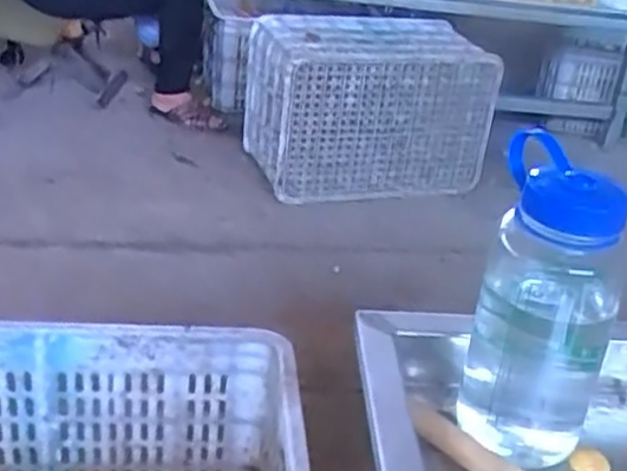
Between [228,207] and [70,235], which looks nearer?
[70,235]

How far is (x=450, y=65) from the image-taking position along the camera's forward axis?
1.653 m

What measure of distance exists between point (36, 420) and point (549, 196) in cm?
64.8

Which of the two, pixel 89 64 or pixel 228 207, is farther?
pixel 89 64

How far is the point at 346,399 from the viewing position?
1.153 m

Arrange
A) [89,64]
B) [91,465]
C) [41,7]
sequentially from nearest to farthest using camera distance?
[91,465] → [41,7] → [89,64]

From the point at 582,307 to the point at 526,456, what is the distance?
12.2 centimetres

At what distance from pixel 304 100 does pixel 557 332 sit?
1.155m

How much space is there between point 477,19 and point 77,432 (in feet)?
4.845

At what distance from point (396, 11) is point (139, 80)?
0.772 m

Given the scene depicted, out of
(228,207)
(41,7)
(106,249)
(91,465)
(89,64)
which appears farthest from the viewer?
(89,64)

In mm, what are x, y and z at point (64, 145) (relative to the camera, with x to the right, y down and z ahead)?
(-604, -218, 1937)

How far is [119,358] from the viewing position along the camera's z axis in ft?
2.851

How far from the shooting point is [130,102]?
2.160 meters

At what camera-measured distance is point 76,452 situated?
0.927m

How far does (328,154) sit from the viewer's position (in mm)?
1734

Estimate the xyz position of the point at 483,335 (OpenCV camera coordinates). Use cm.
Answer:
(13.2, 7.8, 60.8)

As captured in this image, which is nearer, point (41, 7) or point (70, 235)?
point (70, 235)

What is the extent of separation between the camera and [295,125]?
1.679 metres

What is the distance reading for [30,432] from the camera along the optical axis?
0.905m

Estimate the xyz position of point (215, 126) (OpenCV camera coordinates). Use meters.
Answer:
(-0.255, -0.283, 2.061)

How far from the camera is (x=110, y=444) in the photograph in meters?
0.928

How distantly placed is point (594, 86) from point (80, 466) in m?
1.759
